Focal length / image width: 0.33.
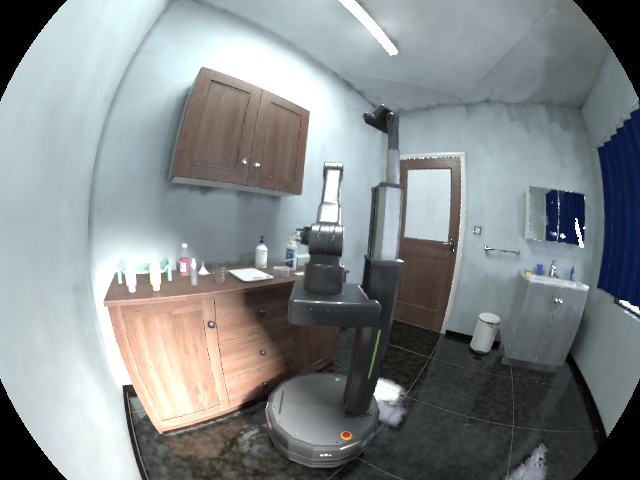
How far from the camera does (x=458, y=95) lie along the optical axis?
1.585 meters

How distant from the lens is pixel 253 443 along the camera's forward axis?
2.193 feet

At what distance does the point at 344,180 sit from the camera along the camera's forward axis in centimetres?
199.5

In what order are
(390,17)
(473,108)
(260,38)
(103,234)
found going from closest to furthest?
1. (103,234)
2. (390,17)
3. (260,38)
4. (473,108)

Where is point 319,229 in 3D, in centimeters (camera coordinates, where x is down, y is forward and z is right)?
(-3.5, 70.0, -0.2)

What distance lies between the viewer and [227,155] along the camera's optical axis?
941mm

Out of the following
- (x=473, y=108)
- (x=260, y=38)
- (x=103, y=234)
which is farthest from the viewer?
(x=473, y=108)

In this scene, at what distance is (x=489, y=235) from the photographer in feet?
5.452

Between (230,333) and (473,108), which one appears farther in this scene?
(473,108)

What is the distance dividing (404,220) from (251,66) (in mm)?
2204

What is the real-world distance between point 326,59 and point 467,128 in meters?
1.683

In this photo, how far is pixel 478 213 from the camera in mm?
1742

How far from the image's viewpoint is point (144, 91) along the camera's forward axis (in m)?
0.658

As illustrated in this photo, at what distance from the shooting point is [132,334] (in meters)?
0.515

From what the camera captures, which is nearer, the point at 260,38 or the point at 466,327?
the point at 260,38

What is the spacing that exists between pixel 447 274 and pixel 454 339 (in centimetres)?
74.1

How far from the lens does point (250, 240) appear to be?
52.72 inches

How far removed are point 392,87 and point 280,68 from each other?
1271mm

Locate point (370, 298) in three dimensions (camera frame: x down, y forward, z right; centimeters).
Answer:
(20.3, 69.7, 17.5)

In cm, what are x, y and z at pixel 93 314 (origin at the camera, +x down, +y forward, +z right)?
(36.9, 55.1, -112.2)

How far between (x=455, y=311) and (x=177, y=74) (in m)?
3.142

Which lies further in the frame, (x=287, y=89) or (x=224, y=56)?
(x=287, y=89)

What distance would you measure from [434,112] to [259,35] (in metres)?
2.091
